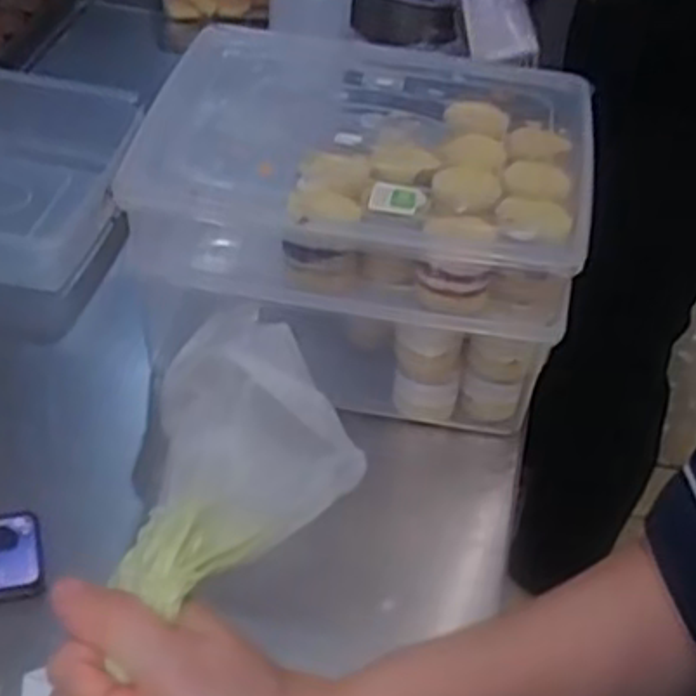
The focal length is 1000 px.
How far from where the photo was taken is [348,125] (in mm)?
855

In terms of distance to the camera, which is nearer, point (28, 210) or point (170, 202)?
point (170, 202)

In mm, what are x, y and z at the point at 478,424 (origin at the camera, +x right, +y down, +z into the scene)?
(112, 68, 869)

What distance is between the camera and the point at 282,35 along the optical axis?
3.061 ft

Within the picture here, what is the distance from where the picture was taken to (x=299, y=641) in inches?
27.15

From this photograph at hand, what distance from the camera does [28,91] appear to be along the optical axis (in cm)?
112.9

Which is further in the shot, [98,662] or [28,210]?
[28,210]

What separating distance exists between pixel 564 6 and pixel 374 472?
62.4cm

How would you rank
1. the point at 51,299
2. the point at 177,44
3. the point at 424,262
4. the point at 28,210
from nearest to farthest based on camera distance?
the point at 424,262 → the point at 51,299 → the point at 28,210 → the point at 177,44

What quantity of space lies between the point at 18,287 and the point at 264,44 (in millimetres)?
320

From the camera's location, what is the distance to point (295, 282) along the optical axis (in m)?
0.779

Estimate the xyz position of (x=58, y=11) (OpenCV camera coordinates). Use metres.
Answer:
(-0.392, -0.448, 1.401)

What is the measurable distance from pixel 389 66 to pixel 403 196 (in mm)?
200

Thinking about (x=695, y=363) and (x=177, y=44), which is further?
(x=695, y=363)

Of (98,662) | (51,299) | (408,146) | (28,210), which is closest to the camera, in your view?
(98,662)

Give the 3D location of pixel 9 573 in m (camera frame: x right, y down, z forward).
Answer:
(-0.249, 0.166, 0.715)

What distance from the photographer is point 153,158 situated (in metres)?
0.801

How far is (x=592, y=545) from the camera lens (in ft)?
5.545

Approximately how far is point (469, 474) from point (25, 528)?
0.358 metres

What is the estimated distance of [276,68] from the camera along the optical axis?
0.929 m

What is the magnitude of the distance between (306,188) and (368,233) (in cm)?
7.5

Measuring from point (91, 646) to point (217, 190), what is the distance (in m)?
0.505

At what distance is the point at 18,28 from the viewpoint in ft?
4.322
